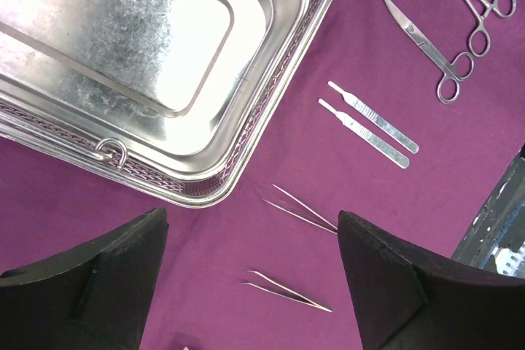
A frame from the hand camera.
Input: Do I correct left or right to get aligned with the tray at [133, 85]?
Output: Left
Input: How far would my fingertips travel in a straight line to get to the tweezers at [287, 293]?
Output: 19.6 cm
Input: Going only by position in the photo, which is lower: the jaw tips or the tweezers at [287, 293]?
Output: The tweezers at [287, 293]
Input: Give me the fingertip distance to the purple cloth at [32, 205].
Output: 18.0 cm
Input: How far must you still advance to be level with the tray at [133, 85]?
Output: 11.3 cm
